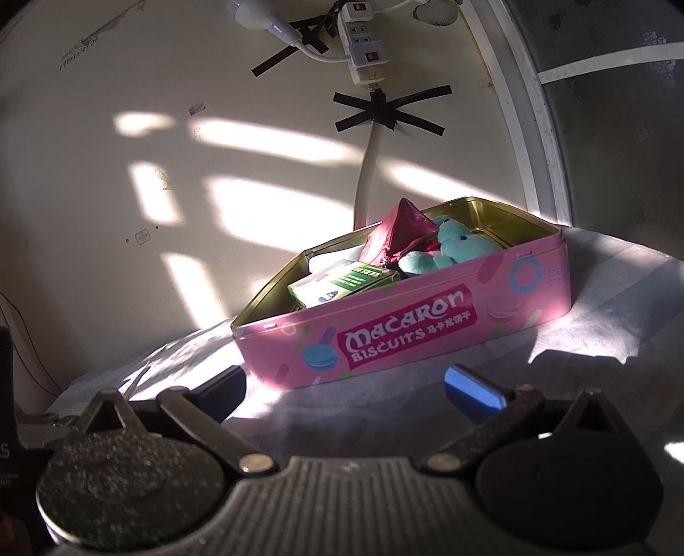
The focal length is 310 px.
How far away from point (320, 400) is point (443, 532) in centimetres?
22.4

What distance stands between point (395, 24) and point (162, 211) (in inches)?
22.53

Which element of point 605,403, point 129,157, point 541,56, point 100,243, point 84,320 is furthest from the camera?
point 84,320

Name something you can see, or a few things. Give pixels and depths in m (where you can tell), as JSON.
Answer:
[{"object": "cream wall", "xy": [107, 171], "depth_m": 0.462}, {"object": "white power strip", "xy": [364, 47], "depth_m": 0.399}, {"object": "white cable", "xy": [368, 171]}]

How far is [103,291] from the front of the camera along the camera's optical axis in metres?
0.539

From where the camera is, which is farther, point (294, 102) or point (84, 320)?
point (84, 320)

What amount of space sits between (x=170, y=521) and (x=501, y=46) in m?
0.726

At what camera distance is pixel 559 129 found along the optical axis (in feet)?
1.471

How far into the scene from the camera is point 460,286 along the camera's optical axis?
22.6 centimetres

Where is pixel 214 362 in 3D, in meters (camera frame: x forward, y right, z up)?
(0.399, -0.185, -0.093)

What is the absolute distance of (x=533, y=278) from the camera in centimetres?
21.7

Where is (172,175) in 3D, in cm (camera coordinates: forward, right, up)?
(49.1, -32.7, 21.8)

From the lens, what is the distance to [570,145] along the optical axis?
0.444m

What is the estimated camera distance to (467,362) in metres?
0.230

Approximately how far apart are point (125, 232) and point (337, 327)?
0.530 meters

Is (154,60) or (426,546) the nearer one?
(426,546)

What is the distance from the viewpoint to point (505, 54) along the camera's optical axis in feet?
1.419

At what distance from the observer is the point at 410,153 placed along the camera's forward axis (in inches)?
21.04
